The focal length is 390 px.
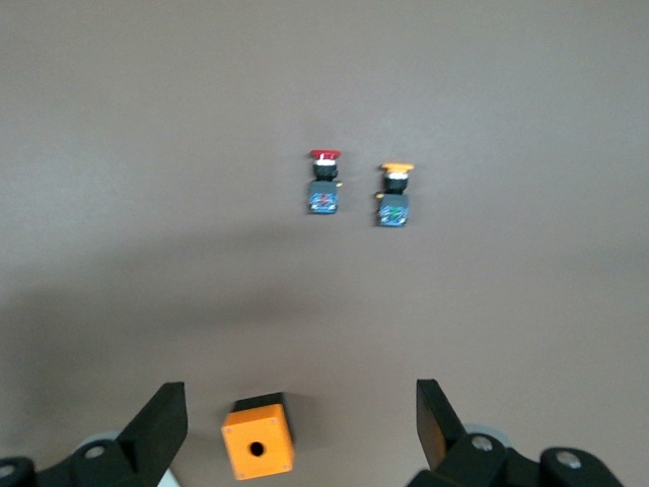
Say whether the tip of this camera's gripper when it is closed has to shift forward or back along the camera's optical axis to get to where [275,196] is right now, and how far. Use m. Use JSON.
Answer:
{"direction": "forward", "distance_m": 0.345}

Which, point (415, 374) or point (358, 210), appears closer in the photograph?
point (358, 210)

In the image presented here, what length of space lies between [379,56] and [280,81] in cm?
12.6

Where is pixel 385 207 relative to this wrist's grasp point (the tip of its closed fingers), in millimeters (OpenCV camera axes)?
(83, -106, 319)

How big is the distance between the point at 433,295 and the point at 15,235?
22.34 inches

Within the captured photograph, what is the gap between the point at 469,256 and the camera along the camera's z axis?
0.516 m

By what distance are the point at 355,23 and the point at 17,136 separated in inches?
17.91

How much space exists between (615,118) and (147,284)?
64.1 centimetres

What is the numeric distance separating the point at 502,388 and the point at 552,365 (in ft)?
0.242

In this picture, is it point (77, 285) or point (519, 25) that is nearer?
point (519, 25)

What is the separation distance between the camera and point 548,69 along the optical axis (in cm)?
47.8

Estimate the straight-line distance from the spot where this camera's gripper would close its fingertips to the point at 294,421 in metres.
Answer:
0.438

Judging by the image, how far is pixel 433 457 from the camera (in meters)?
0.126

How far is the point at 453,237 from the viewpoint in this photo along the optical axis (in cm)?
51.2

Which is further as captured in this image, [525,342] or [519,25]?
[525,342]

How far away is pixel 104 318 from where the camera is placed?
53.9 centimetres

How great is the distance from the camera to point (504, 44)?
474 mm

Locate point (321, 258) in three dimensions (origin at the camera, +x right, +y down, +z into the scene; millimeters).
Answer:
(-7, 17, 520)

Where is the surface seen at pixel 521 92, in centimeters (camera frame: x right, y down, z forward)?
(24.2, -18.9, 48.3)

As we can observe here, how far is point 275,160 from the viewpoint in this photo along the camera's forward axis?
0.502 metres

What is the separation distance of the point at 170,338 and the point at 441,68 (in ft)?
1.645

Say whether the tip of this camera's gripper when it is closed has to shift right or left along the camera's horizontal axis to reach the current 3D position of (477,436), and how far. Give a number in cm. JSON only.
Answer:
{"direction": "right", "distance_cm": 5.2}

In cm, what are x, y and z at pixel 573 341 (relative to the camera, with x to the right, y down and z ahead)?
(33.6, 13.1, 53.0)

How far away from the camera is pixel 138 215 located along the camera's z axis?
1.695 ft

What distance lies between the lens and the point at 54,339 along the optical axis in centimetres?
54.5
